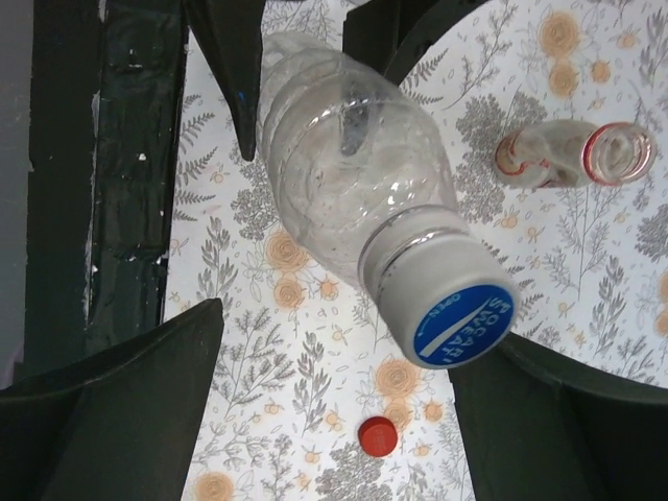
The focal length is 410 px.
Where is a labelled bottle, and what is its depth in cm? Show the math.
Position in the image: (353, 153)
Edge pixels: (292, 236), (447, 160)
Size in pixels = √((447 − 292)² + (236 − 160)²) = 173 px
Physical size ≈ 5.4 cm
Depth = focal length × physical size ÷ size in pixels = 410 × 5.4 ÷ 173 = 12.8 cm
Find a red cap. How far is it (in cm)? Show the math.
Position in the image: (377, 433)
Edge pixels: (377, 416), (377, 456)
Size in pixels = 456 − 416 = 40 px
Physical size ≈ 4.0 cm
Depth = focal length × physical size ÷ size in pixels = 410 × 4.0 ÷ 40 = 41.0 cm
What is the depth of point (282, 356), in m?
0.41
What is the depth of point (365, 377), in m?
0.42
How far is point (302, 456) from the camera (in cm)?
42.3
